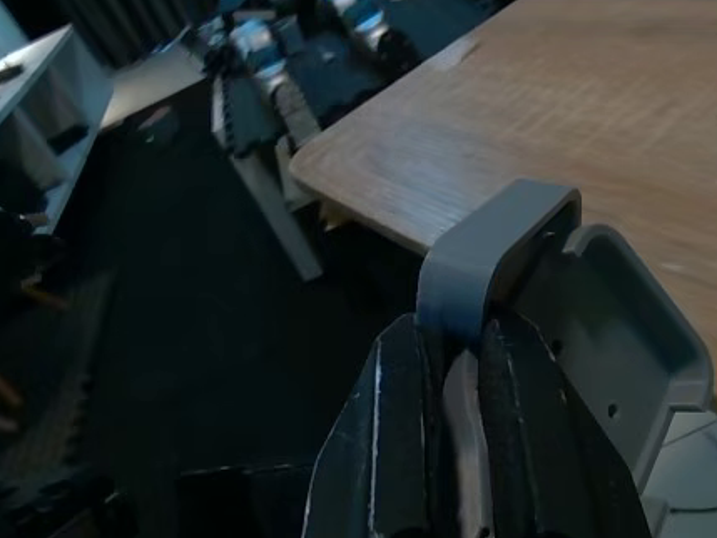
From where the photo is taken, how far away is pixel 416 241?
28.6 centimetres

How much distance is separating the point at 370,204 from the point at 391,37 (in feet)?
2.616

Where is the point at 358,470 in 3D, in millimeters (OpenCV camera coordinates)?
(0, 22, 75)

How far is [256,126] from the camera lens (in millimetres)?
1283

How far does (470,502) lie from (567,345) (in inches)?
2.51

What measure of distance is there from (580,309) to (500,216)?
0.028 meters

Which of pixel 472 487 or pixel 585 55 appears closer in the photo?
pixel 472 487

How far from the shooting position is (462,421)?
82 millimetres

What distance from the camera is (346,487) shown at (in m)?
0.074

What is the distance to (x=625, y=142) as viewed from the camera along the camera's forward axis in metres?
0.276

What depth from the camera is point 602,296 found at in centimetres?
13.4

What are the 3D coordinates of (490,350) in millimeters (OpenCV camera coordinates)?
(17, 10, 89)

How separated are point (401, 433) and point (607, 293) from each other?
0.074 meters

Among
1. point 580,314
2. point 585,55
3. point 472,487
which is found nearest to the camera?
point 472,487

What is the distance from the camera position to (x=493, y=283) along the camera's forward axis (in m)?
0.099

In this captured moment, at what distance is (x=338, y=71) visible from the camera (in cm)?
128.7

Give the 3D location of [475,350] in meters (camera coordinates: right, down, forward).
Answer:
(0.016, 0.011, 0.096)

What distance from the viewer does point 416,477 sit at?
2.79 inches

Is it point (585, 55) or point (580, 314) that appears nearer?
point (580, 314)

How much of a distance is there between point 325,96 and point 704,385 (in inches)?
44.29

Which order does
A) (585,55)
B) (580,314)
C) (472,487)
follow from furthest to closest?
(585,55)
(580,314)
(472,487)

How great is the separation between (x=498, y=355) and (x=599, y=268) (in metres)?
0.053

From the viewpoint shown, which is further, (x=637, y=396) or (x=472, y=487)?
(x=637, y=396)
